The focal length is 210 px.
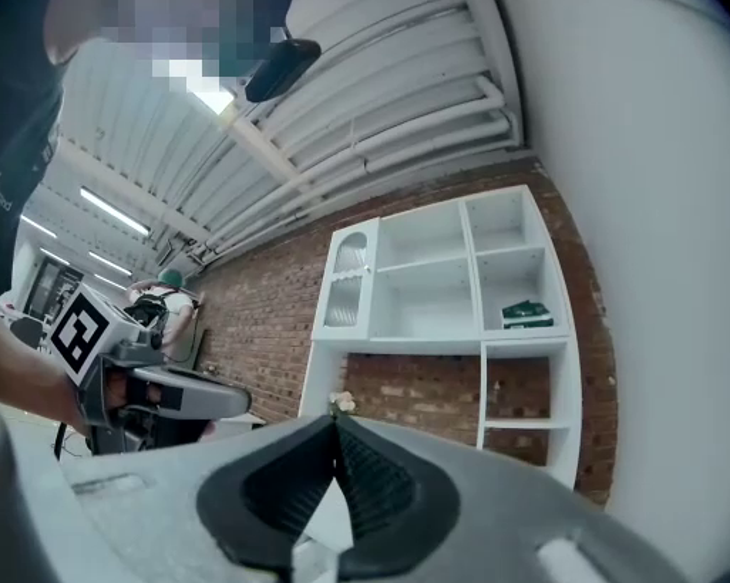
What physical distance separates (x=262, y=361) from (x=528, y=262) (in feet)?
6.048

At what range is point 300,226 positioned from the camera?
223.3 centimetres

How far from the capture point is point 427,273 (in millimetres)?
968

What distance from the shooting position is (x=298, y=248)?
206.6 centimetres

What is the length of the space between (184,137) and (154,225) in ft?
7.471

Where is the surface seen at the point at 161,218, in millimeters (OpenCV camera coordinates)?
(-3194, -1247, 2464)

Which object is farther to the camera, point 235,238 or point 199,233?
point 199,233

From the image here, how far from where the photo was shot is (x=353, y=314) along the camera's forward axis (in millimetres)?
956

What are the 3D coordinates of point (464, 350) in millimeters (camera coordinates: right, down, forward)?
(405, 232, 823)

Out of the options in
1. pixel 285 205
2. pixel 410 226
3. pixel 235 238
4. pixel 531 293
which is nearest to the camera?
pixel 531 293

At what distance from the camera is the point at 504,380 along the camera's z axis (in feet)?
2.703

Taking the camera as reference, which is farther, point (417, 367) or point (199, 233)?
point (199, 233)

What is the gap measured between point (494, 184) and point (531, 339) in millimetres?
1190

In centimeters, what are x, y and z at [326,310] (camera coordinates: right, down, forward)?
(-18.7, 9.4, 103.5)

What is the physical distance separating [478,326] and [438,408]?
46.6cm

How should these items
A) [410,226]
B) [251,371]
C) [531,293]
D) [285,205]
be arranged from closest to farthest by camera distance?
1. [531,293]
2. [410,226]
3. [251,371]
4. [285,205]

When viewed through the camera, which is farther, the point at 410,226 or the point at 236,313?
the point at 236,313

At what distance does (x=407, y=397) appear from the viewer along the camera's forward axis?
97.9cm

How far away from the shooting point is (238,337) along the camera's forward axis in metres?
1.902

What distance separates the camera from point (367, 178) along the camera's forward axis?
5.491ft

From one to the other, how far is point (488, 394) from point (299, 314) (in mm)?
1352

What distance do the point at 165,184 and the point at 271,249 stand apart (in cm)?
194.6

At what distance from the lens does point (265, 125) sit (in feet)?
5.190
